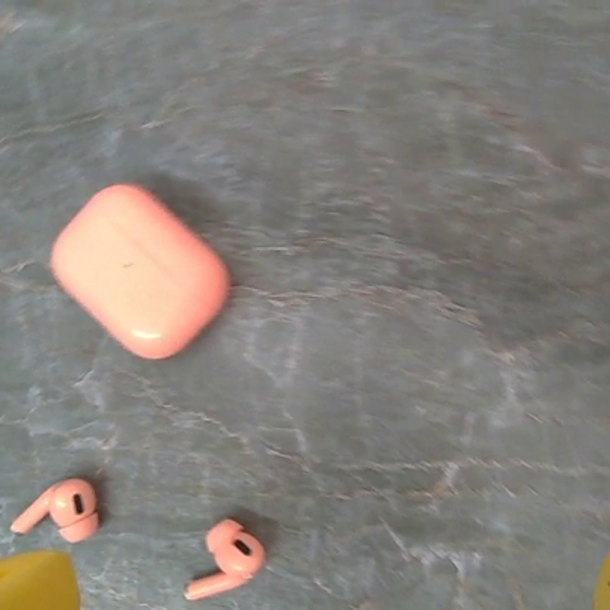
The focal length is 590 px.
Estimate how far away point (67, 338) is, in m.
0.219
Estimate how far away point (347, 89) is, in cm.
22.1
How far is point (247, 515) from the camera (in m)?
0.211
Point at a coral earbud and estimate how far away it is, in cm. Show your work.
Position in the image: (67, 500)
Edge pixels: (26, 510), (97, 510)
Size in the image = 97 − 26 = 71 px
Physical size ≈ 2.6 cm
Distance = focal length × physical size ÷ size in the image = 590 × 2.6 ÷ 71 = 21.6 cm
